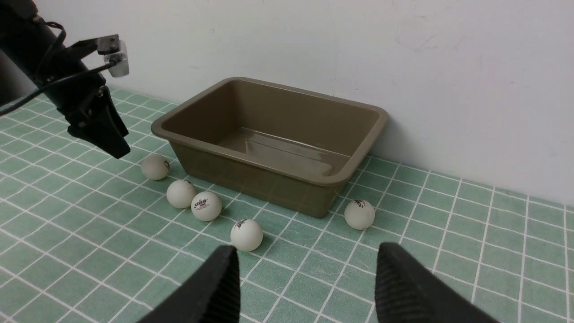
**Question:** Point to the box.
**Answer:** [269, 175]

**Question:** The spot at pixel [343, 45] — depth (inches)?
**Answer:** 24.8 in

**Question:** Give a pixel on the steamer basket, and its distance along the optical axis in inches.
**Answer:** Not visible

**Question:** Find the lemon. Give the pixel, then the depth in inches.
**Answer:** Not found

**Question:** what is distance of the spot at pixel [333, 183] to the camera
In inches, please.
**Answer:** 19.3 in

